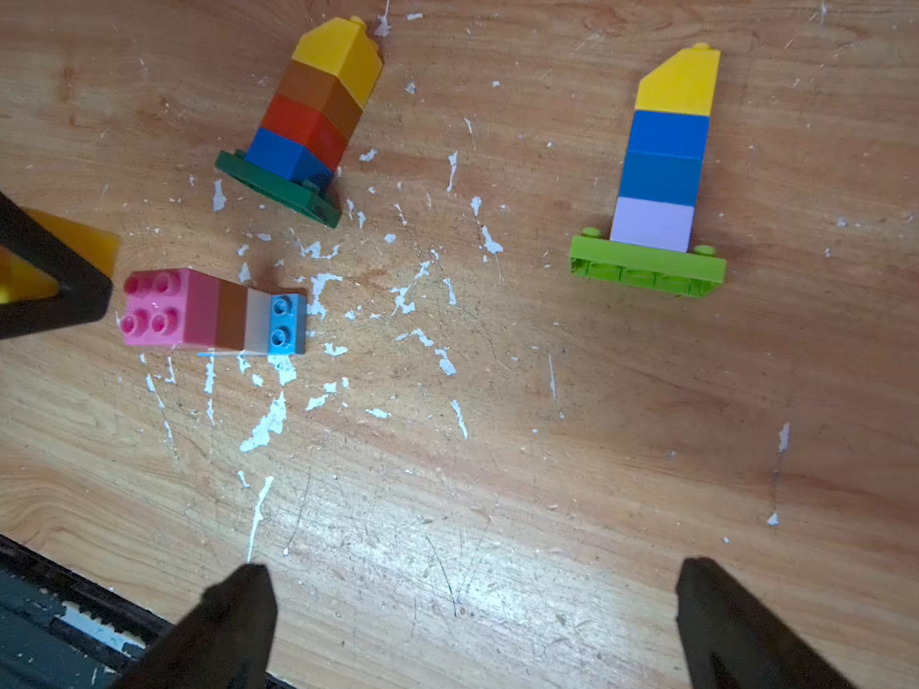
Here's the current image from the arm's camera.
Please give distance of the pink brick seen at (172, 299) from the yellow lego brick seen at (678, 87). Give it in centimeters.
24.1 cm

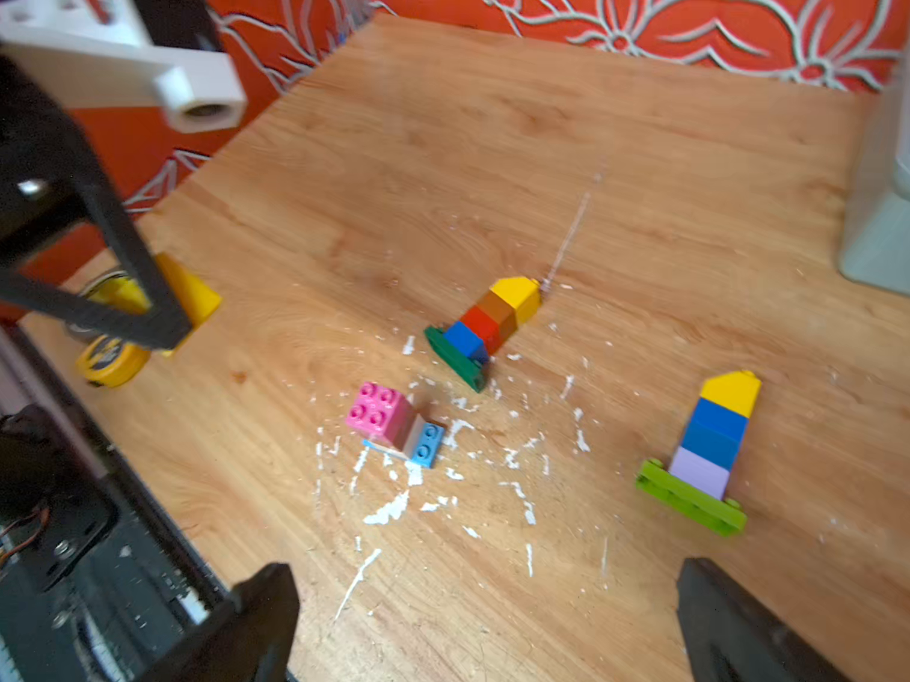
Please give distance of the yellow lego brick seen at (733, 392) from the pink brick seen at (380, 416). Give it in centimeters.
24.3 cm

